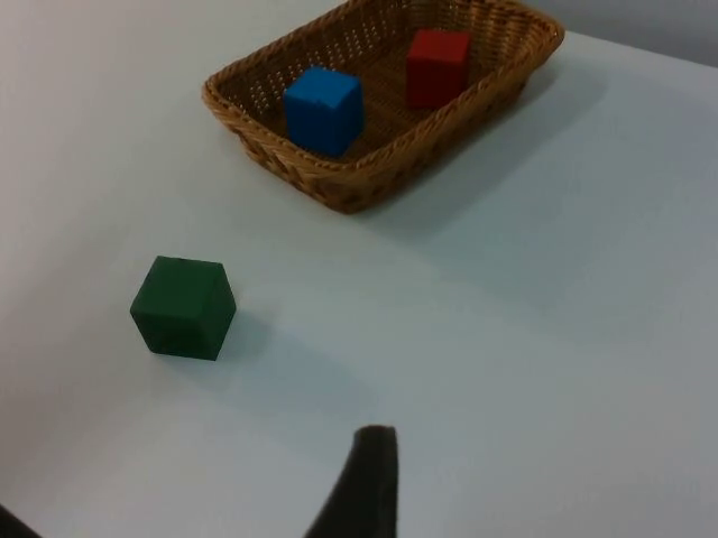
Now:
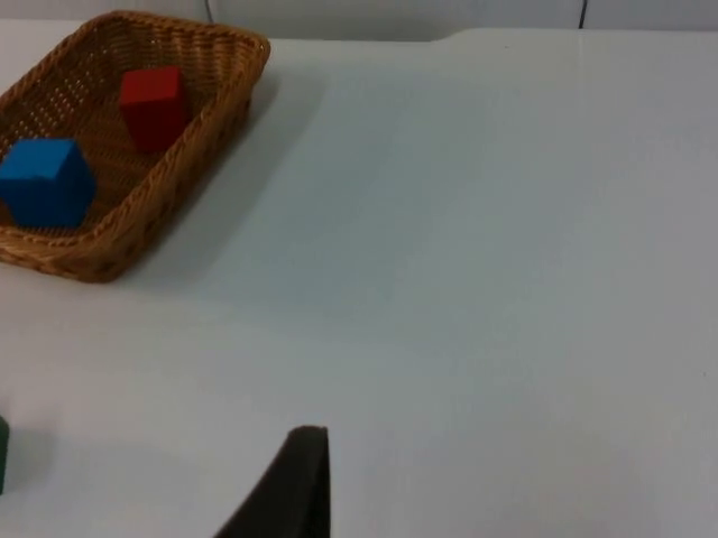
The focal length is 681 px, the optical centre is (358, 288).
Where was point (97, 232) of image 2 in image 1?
[358, 165]
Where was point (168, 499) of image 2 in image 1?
[349, 416]
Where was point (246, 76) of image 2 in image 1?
[532, 58]
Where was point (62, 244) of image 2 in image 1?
[326, 167]
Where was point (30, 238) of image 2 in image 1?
[302, 153]
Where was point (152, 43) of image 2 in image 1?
[449, 7]
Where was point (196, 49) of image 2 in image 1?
[490, 23]
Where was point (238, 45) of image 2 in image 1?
[532, 27]
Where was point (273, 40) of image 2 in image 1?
[568, 32]
